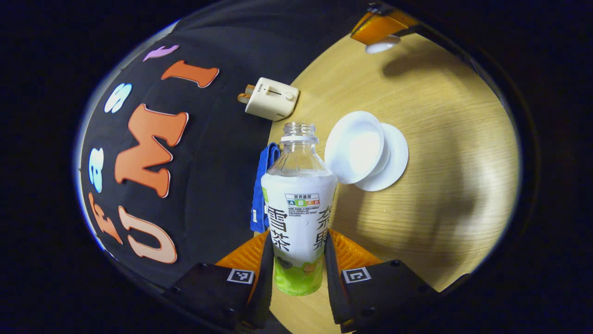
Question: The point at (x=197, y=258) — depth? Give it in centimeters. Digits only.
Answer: 42.2

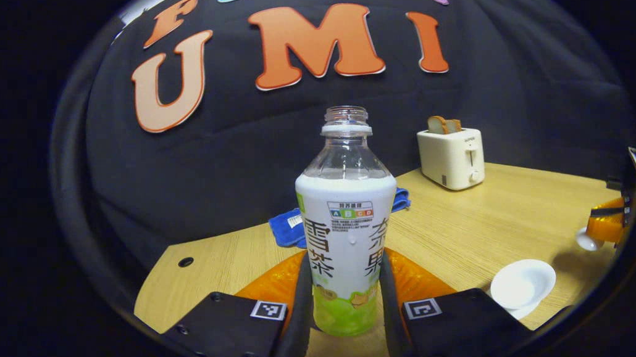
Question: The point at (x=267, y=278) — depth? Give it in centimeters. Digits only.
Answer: 10.3

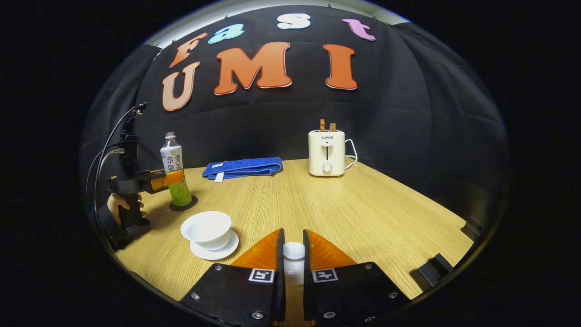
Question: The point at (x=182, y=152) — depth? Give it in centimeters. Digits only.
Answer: 66.0

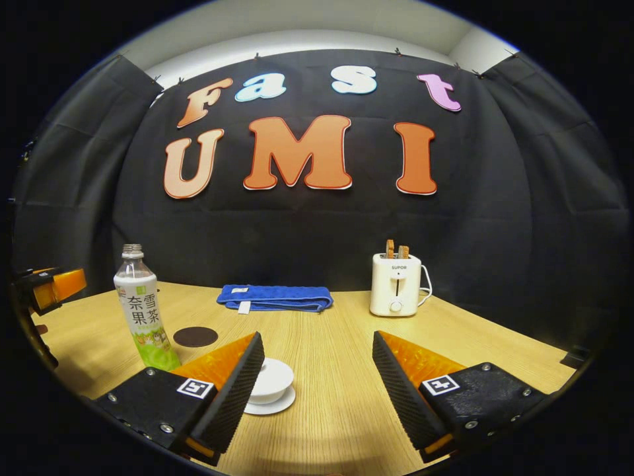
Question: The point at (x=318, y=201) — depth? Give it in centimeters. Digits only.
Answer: 70.9

